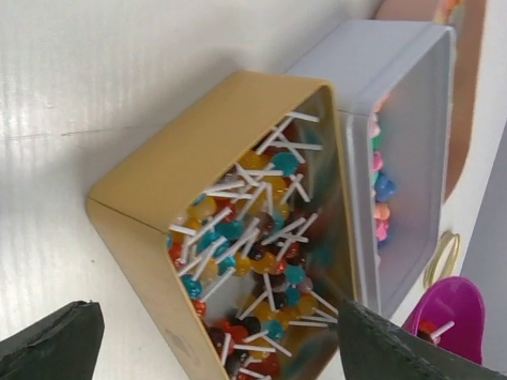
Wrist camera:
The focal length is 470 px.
[request] Tell me if the tan box at (147, 191) is further right than the fingers. Yes or no?
[reply] no
[request] Tell me how much farther the gripper must advance to line up with the tan box at (147, 191). [millimeters] Tell me briefly.
[reply] Roughly 48 millimetres ahead of the tips.
